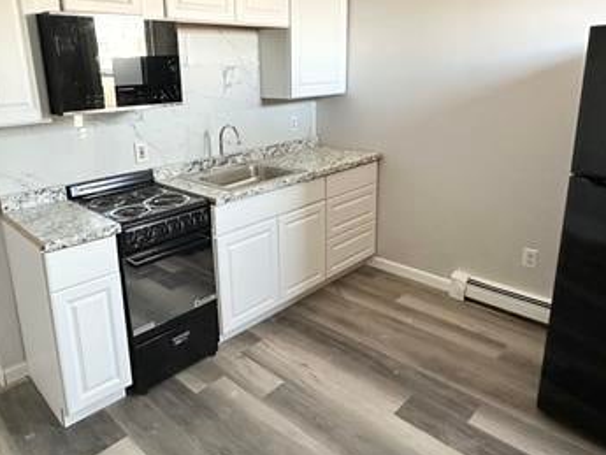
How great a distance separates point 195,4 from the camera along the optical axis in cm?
232

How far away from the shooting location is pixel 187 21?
8.00 feet

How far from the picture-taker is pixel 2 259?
2.15 m

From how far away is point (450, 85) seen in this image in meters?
2.89

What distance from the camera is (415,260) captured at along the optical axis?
3457mm

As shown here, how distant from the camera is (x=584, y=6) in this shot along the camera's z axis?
7.65 ft

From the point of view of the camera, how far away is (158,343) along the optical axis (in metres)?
2.28

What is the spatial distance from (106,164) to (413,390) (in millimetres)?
2042

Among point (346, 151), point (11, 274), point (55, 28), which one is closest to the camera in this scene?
point (55, 28)

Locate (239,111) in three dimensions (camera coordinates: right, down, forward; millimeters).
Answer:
(-463, -842, 3087)

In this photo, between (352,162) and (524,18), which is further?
(352,162)

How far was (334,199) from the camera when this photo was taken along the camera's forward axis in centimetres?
313

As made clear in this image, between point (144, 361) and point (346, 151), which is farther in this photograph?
point (346, 151)

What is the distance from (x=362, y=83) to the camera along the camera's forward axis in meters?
3.32

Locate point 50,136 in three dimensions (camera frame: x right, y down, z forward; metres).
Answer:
(-1.30, -0.47, 2.16)

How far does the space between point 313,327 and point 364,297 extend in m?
0.53

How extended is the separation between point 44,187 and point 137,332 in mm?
890

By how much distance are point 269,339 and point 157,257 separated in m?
0.97

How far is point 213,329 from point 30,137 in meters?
1.39

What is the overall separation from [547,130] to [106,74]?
7.90ft

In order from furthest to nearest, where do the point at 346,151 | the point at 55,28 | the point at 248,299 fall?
the point at 346,151 → the point at 248,299 → the point at 55,28

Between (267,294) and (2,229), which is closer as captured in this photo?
(2,229)

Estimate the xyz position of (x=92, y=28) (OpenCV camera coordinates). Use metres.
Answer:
(-0.99, -0.93, 1.92)
